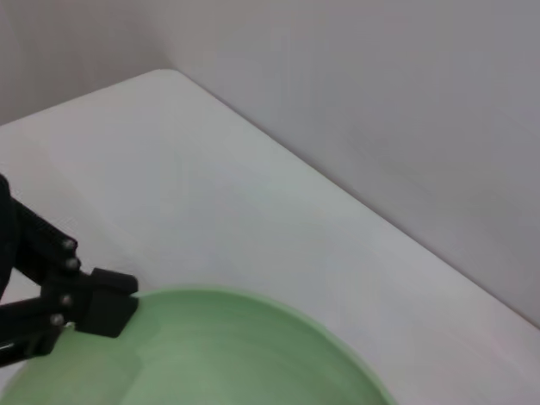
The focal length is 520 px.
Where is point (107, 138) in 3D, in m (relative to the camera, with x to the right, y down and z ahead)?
(-0.186, -0.073, 0.603)

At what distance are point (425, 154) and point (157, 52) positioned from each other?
40.7 centimetres

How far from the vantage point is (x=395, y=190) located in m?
0.48

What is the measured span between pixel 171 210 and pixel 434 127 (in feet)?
0.84

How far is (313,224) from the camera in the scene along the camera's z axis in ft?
1.64

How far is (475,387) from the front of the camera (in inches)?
15.17

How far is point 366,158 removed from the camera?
49.0 centimetres

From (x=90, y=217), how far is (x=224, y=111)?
21.5cm

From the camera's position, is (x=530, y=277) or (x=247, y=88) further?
(x=247, y=88)

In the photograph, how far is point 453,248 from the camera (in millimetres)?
462

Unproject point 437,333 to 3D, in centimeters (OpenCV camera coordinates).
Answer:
(13.4, 10.5, 41.8)

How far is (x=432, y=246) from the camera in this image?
0.48m

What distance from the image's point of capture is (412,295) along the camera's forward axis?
44.4cm

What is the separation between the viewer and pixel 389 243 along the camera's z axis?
1.594 feet

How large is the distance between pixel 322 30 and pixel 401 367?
0.28m

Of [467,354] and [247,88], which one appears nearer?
[467,354]

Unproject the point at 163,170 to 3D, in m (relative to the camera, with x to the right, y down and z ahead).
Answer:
(-0.114, -0.034, 0.557)

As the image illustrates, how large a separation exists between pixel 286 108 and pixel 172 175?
13.9 cm

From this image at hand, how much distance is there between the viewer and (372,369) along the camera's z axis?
1.302ft

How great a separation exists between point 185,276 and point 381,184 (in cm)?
20.0
